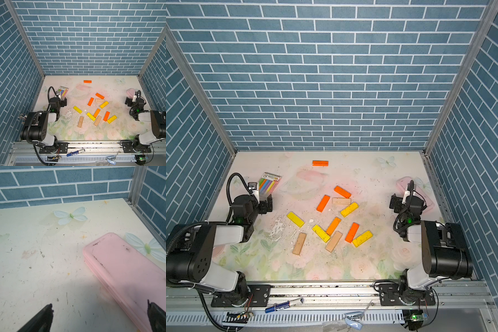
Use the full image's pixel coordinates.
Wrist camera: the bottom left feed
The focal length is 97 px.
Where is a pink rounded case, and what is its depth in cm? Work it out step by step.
Location: (138, 279)
Endpoints: (127, 314), (161, 269)
Span in pixels = sqrt((161 - 127)^2 + (314 - 269)^2) = 56 px
Physical span: about 8.8 cm
Depth = focal length * physical span / span in pixels = 97 * 8.8 / 56 = 15.2 cm
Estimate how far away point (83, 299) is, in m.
0.160
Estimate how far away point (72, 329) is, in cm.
13.6
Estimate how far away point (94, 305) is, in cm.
15.5
